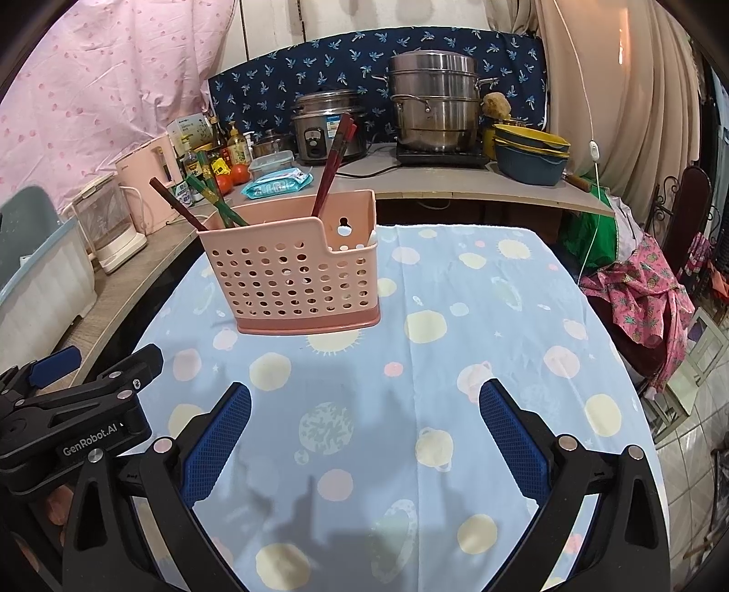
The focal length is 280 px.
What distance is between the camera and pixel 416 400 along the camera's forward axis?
255 millimetres

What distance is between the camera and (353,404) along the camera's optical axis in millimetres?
258

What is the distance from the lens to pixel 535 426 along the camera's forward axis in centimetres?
7.4

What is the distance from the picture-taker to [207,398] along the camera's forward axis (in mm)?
268

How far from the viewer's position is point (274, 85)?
0.882 m

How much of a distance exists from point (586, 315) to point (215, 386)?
0.487m

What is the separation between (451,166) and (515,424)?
839 mm

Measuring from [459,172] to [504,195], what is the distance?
0.184 meters

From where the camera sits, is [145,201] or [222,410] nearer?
[222,410]

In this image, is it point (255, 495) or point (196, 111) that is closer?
point (255, 495)

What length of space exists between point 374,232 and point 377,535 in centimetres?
27.3

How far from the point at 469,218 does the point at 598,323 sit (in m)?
0.528

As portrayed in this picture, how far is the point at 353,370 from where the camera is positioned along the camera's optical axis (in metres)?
0.288

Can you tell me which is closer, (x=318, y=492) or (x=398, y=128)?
(x=318, y=492)

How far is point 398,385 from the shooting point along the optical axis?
270 millimetres

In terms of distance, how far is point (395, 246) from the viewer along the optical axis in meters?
0.461

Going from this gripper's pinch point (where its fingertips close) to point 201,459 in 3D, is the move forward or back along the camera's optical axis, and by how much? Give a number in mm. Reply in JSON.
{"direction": "back", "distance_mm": 63}

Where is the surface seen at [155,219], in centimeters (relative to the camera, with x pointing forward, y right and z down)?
(57.8, -56.9, -23.3)

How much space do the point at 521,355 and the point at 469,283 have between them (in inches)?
5.31

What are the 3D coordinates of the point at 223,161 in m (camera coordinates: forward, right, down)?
(0.867, -0.538, -0.544)

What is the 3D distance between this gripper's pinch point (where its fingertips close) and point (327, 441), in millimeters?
138

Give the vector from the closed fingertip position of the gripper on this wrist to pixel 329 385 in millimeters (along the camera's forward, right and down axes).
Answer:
(147, -38, 43)

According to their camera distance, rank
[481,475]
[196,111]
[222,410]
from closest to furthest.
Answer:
[222,410] < [481,475] < [196,111]

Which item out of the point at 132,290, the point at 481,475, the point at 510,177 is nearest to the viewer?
the point at 481,475

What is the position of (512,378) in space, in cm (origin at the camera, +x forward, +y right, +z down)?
(25.8, 15.1, 7.5)

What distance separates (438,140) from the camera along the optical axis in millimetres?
702

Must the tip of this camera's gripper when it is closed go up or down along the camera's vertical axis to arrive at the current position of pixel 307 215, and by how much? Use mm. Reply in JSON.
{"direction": "up", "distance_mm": 138}
